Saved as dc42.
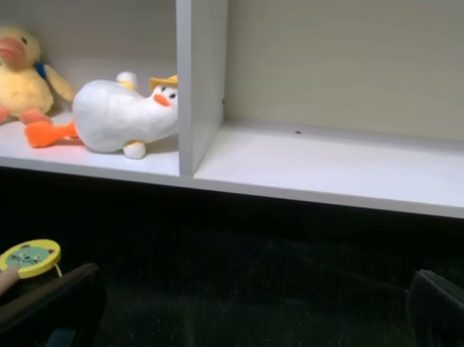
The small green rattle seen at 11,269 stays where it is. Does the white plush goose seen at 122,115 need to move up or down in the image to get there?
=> down
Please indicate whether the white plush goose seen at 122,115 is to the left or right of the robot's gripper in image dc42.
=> left
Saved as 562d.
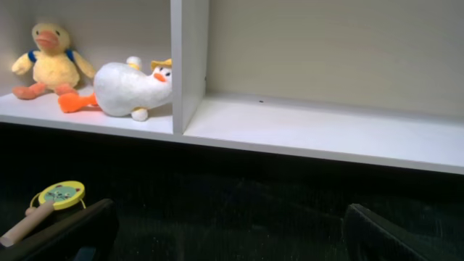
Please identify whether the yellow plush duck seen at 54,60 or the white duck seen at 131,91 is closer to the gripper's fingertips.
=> the white duck
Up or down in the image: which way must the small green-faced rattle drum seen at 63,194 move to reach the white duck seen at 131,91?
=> up
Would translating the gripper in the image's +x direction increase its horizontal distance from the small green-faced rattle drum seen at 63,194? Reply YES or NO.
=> YES
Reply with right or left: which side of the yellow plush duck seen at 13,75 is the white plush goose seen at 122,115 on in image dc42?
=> right
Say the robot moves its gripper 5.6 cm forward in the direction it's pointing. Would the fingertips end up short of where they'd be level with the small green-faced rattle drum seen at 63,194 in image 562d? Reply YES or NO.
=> YES
